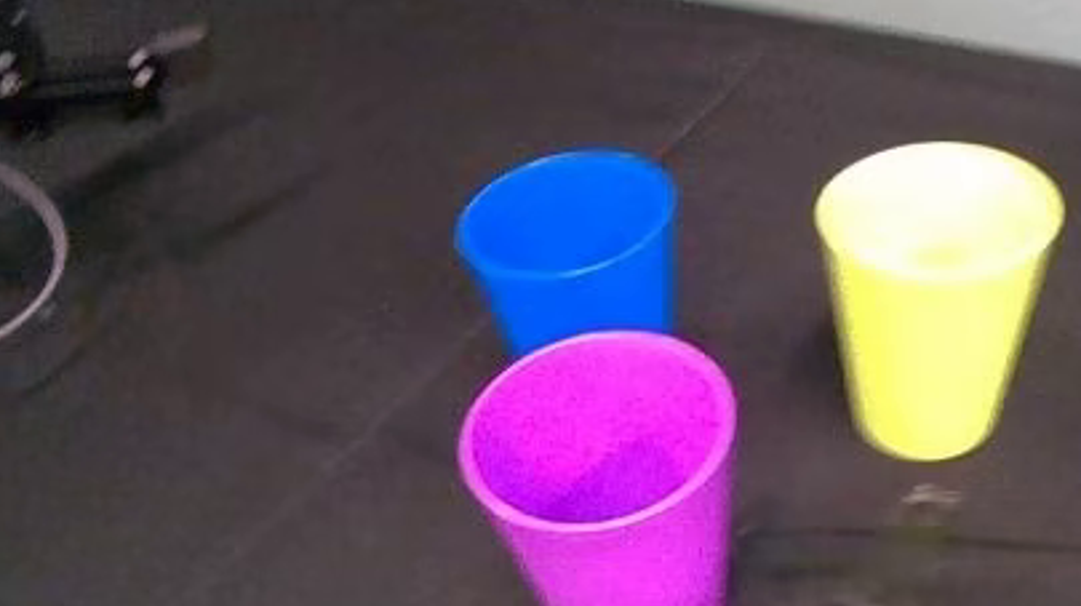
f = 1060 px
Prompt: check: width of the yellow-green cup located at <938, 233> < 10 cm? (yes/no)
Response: Yes

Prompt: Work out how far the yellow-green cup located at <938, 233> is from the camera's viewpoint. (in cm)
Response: Depth: 32.5 cm.

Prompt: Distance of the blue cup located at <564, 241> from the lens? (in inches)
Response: It's roughly 13.9 in from the lens.

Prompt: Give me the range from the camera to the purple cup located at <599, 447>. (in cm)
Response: Approximately 28.8 cm.

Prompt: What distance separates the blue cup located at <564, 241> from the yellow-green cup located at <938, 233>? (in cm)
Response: I'd say 12.2 cm.

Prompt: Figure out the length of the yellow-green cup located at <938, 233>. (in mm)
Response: About 94 mm, I think.

